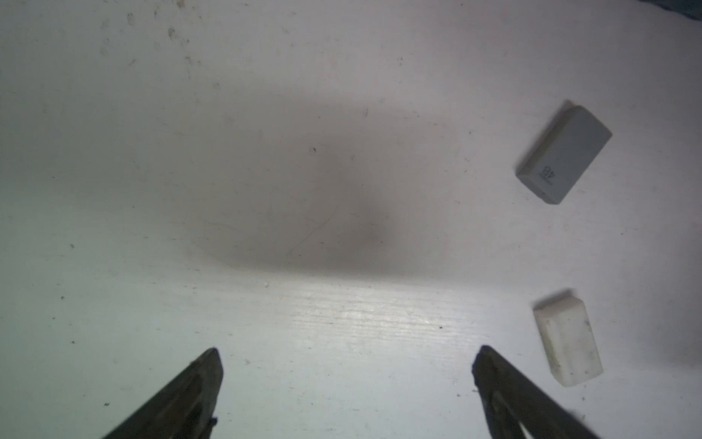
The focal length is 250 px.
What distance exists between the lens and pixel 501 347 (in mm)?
157

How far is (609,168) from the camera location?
14.5 centimetres

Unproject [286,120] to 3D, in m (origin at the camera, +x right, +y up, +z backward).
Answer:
(-0.035, 0.051, -0.139)

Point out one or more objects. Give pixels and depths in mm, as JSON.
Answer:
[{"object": "white eraser", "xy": [567, 342], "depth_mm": 147}, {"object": "grey eraser", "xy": [562, 155], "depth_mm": 135}]

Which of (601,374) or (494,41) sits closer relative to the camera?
(494,41)

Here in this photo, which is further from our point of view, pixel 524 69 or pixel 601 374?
pixel 601 374

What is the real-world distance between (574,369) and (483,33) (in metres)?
0.184

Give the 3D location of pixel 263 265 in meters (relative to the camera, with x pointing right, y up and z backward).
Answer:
(-0.051, -0.025, -0.148)

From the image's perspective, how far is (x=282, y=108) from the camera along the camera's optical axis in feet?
0.452

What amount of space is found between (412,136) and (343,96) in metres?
0.043

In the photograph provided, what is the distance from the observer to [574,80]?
0.139 meters

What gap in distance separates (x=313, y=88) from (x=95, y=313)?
0.175 metres

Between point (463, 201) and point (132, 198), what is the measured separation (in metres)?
0.186

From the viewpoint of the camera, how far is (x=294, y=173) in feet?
0.466

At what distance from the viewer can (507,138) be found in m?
0.142

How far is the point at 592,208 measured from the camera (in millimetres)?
148

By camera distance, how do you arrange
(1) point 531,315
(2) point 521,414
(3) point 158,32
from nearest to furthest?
(2) point 521,414 < (3) point 158,32 < (1) point 531,315

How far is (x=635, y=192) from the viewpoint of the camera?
5.80 inches
